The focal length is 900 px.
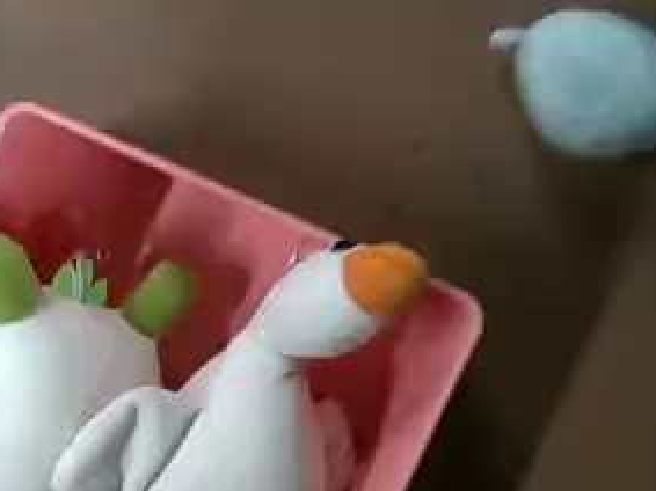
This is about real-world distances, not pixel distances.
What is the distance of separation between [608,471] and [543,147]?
187mm

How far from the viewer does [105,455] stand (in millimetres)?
413

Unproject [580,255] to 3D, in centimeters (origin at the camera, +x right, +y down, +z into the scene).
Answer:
(13.9, 0.6, 51.1)

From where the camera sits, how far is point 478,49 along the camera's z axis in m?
0.499

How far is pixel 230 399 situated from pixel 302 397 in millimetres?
39

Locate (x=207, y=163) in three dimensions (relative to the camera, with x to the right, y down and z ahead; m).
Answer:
(-0.068, -0.046, 0.502)

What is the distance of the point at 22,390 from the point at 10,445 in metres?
0.027

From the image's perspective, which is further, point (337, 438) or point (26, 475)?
point (337, 438)

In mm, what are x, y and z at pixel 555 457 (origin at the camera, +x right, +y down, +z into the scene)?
(128, 120, 521)

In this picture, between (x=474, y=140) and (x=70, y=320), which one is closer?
(x=70, y=320)

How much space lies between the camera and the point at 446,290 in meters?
0.416

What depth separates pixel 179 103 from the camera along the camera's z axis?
49.9 centimetres

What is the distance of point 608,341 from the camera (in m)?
0.515

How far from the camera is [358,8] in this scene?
0.496m

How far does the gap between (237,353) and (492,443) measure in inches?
6.62

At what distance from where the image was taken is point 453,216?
1.665 ft

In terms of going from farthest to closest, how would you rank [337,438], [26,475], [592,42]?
[337,438] > [592,42] > [26,475]

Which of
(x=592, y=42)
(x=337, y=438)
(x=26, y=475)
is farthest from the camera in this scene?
(x=337, y=438)

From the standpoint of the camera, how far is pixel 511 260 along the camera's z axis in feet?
1.673

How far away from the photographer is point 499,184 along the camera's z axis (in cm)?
50.6

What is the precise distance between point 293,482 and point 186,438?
0.057 m

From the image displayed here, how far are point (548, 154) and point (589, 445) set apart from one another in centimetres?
16.7

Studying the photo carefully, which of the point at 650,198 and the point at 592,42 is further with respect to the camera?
the point at 650,198
